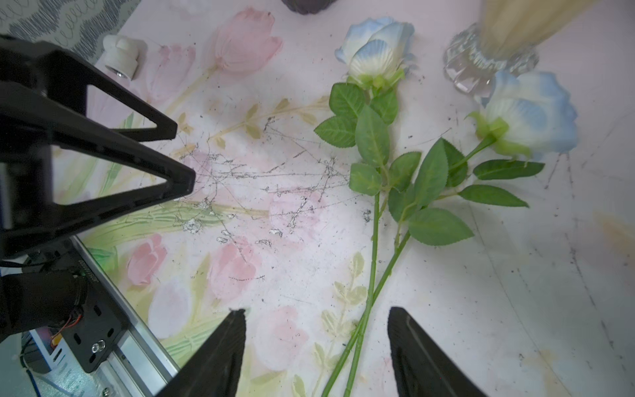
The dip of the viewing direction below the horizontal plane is 75°.
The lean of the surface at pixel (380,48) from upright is 51°.
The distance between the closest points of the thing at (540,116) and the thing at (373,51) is 8.2cm.
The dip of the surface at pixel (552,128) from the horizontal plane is 40°.
